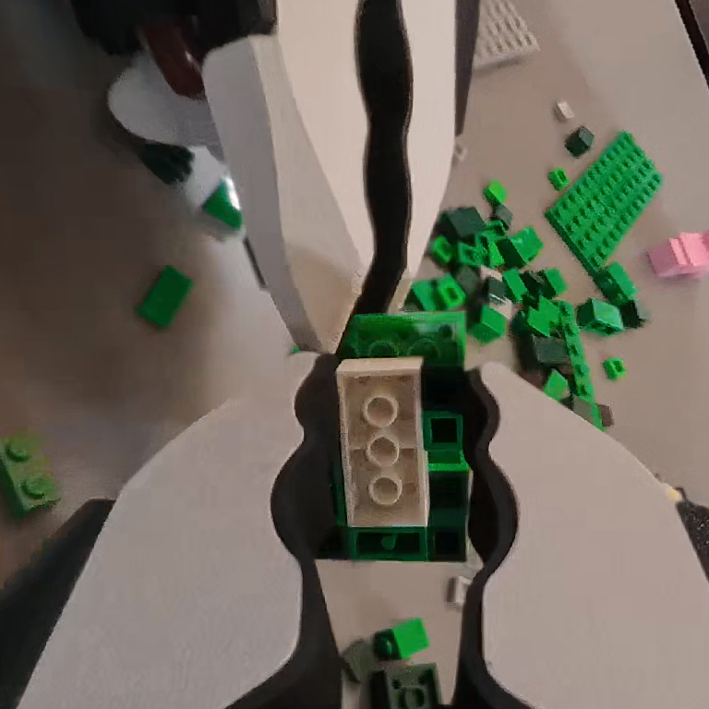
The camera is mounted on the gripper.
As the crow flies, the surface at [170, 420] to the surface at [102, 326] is 3 cm.
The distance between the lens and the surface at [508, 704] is 7 cm.
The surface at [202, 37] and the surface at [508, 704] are 11 cm apart.
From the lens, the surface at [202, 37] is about 13 cm away.
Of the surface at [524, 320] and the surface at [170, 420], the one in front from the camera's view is the surface at [170, 420].
